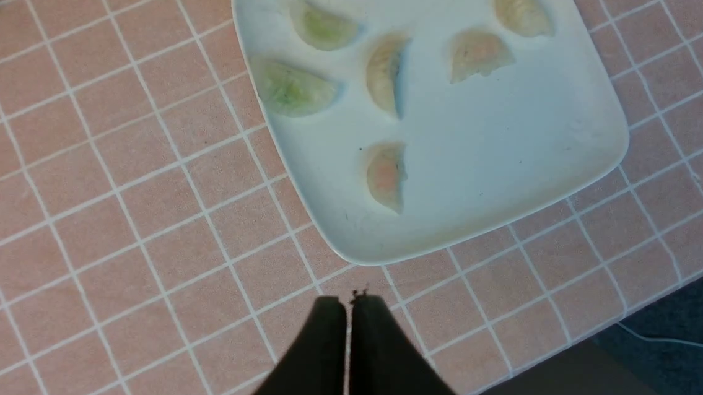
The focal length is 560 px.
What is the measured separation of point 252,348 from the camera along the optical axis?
37.9 centimetres

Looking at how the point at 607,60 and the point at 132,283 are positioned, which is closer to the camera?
the point at 132,283

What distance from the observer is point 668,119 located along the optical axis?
429mm

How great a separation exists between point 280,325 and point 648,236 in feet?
0.90

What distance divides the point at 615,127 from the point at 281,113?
23.5cm

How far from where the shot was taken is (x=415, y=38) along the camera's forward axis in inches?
16.21

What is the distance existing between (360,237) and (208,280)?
108 mm

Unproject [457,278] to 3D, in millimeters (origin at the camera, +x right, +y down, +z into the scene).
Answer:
(75, 57, 399)

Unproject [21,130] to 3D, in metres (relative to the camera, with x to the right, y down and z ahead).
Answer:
(-0.226, -0.046, 0.381)

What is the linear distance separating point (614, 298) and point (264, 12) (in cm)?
32.2

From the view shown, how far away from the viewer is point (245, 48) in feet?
1.24

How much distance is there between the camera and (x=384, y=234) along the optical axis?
0.39 meters

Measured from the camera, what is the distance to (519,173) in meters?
0.41

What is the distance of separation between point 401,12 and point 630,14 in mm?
179

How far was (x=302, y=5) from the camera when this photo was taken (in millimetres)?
391

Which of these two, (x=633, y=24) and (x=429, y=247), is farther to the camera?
(x=633, y=24)

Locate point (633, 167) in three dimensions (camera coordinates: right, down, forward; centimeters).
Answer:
(20.9, -2.2, 42.2)

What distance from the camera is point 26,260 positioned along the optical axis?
0.37 meters

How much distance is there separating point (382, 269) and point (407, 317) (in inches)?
1.50

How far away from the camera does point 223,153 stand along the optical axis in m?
0.39
